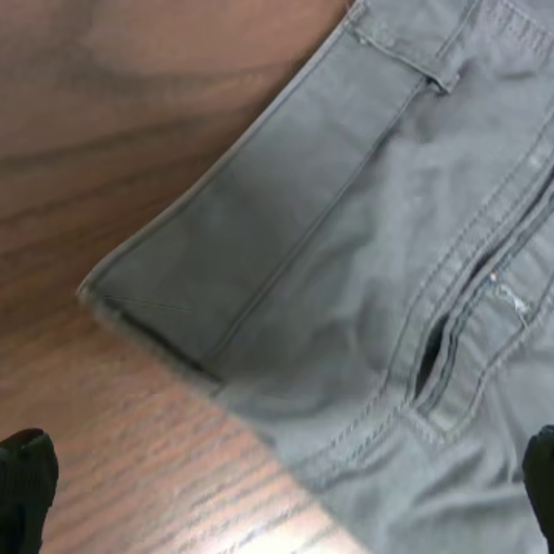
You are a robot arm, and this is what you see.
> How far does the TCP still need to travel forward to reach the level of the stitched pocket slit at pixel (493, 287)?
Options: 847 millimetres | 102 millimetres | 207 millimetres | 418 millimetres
102 millimetres
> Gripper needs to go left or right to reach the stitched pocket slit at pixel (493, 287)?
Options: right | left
right
